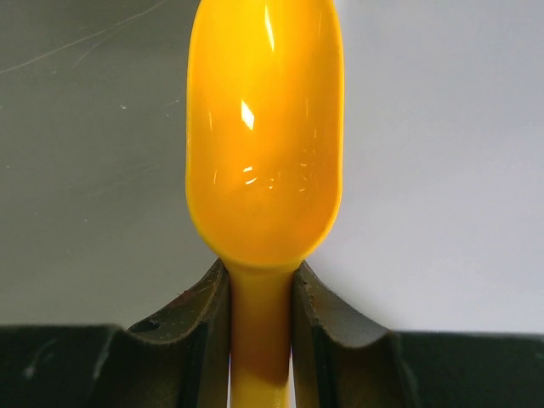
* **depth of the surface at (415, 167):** 53.2 cm
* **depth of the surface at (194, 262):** 56.1 cm
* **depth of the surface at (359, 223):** 66.1 cm
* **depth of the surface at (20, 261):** 35.7 cm
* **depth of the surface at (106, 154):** 37.0 cm
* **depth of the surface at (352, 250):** 70.4 cm
